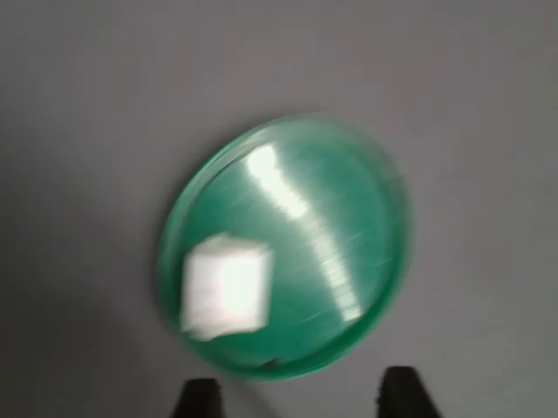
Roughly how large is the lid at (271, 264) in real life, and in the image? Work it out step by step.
Physical size ~ 9.8 cm
Opposite edges: (199, 354), (372, 141)
Apparent size = sqrt((372 - 199)**2 + (354 - 141)**2) = 274 px
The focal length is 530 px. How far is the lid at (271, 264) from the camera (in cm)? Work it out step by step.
Distance from the camera = focal length * physical size / apparent size = 530 * 9.8 / 274 = 19.0 cm
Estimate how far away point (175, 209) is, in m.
0.172
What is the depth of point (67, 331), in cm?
17.4
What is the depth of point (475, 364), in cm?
23.0
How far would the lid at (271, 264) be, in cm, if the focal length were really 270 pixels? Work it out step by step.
Distance from the camera = focal length * physical size / apparent size = 270 * 9.8 / 274 = 9.7 cm
